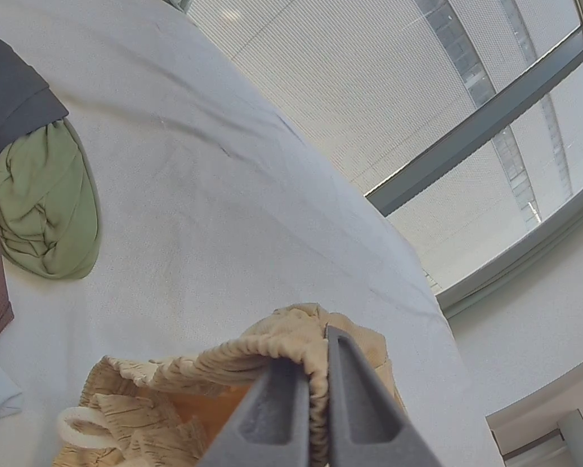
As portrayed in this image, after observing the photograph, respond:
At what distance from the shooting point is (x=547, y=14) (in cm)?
85.5

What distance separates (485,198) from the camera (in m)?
1.468

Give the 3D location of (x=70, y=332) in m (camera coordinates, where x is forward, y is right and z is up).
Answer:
(0.198, -0.173, -0.084)

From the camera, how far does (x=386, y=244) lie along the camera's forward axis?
115.2cm

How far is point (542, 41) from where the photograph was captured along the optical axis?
37.73 inches

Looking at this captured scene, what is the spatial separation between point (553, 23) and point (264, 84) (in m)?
1.538

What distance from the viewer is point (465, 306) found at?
181.5cm

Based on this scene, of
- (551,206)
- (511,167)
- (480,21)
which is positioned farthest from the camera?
(551,206)

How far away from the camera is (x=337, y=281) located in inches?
24.22

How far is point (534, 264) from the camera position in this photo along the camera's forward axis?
158.9 centimetres

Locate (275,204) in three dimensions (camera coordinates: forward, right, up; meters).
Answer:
(0.590, -0.033, 0.058)

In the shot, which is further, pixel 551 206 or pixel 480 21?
pixel 551 206

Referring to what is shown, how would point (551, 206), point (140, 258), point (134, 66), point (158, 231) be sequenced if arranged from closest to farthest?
point (140, 258) < point (158, 231) < point (134, 66) < point (551, 206)

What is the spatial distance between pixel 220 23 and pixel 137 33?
60.3 cm

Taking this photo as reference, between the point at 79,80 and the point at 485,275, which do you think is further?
the point at 485,275

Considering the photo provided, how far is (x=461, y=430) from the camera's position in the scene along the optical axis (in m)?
0.636

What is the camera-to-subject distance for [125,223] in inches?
11.45

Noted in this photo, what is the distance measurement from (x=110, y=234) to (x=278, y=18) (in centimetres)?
107.4

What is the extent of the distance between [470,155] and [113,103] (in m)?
1.511

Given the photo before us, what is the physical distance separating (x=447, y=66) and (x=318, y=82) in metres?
0.619

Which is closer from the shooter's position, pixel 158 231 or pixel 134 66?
pixel 158 231

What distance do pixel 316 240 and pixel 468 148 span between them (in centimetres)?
107.3

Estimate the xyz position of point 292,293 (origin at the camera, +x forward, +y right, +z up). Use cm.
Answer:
(46.2, 0.1, -9.5)
